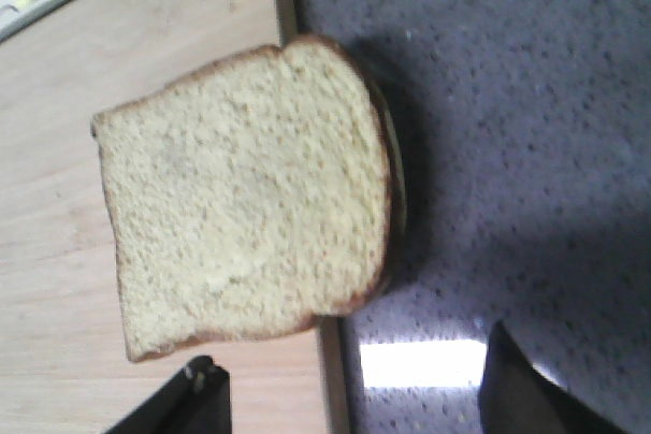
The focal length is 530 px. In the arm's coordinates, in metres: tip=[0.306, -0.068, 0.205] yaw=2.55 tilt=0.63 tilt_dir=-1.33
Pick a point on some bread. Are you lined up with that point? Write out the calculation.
Bread: at (251, 182)
Going straight down, the gripper lands at: (472, 339)
Gap right in the image ≈ -0.076 m
Gap up in the image ≈ 0.062 m
Image right, in the arm's axes = (cos(yaw), sin(yaw)) = (cos(2.55), sin(2.55)) = (-0.830, 0.558)
Image up, in the arm's axes = (-sin(yaw), cos(yaw)) = (-0.558, -0.830)
Move = gap right × image right + gap up × image up = -0.076 × (-0.830, 0.558) + 0.062 × (-0.558, -0.830) = (0.028, -0.094) m
Goal = tip + move = (0.306, -0.068) + (0.028, -0.094) = (0.334, -0.162) m
Length of the move = √(0.028² + (-0.094)²) = 0.098 m
Lined up (within 0.02 m)? 0.098 ≥ 0.02, so no
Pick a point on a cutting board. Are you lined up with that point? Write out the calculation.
Cutting board: at (97, 54)
Going straight down, the gripper lands at: (472, 339)
Gap right in the image ≈ -0.187 m
Gap up in the image ≈ 0.143 m
Image right, in the arm's axes = (cos(yaw), sin(yaw)) = (cos(2.55), sin(2.55)) = (-0.830, 0.558)
Image up, in the arm's axes = (-sin(yaw), cos(yaw)) = (-0.558, -0.830)
Move = gap right × image right + gap up × image up = -0.187 × (-0.830, 0.558) + 0.143 × (-0.558, -0.830) = (0.075, -0.223) m
Goal = tip + move = (0.306, -0.068) + (0.075, -0.223) = (0.381, -0.291) m
Length of the move = √(0.075² + (-0.223)²) = 0.235 m
Lined up (within 0.02 m)? 0.235 ≥ 0.02, so no
